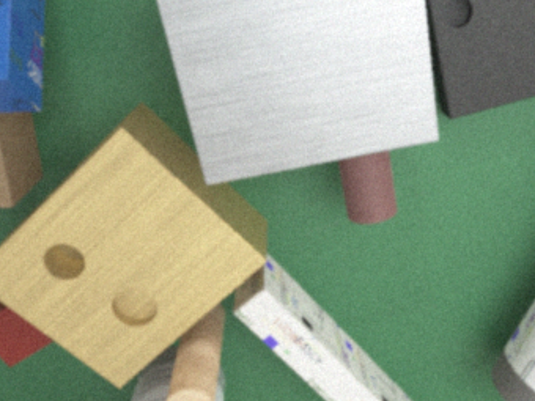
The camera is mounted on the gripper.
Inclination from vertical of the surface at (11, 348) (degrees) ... 90
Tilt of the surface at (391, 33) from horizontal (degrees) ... 0
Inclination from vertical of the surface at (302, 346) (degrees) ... 90
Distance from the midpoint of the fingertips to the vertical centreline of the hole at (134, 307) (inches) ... 3
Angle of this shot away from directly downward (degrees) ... 21
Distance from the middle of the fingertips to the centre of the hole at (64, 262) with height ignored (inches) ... 4
